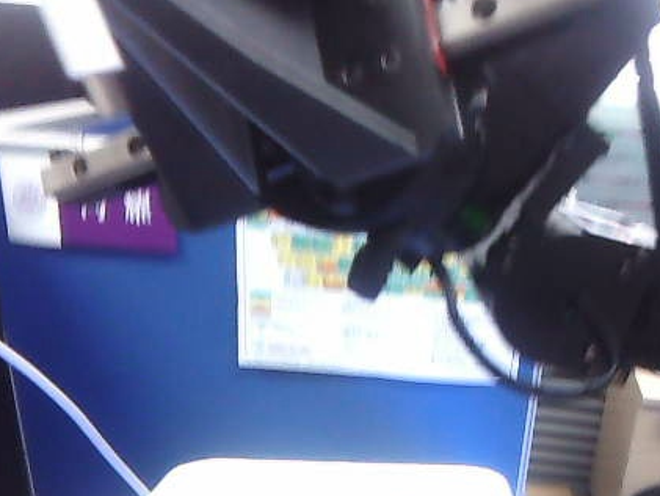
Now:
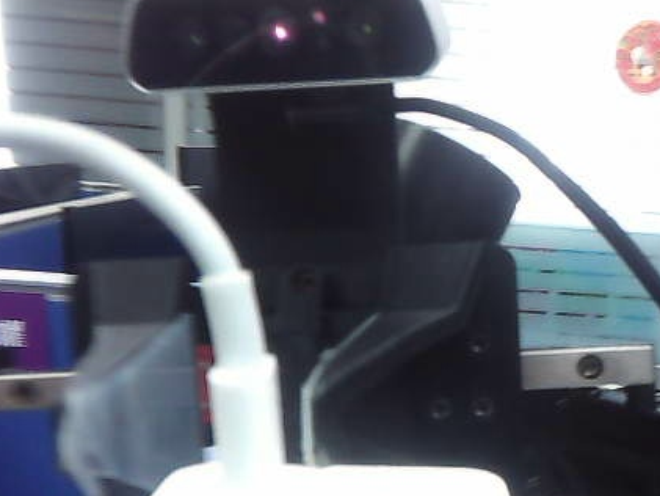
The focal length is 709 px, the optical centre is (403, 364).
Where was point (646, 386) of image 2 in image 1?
moved
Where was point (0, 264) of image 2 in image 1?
hidden
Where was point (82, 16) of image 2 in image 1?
out of view
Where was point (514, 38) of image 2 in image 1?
out of view
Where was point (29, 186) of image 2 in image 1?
hidden
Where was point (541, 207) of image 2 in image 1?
out of view
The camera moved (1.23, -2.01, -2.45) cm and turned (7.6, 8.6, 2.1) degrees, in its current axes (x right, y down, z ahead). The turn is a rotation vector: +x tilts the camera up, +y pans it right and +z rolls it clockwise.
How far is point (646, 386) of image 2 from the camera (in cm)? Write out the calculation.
In image 1: it moved, so can't triangulate
Estimated depth: about 19.1 cm
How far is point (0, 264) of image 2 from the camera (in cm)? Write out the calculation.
In image 1: hidden, so can't triangulate
Estimated depth: about 101.2 cm
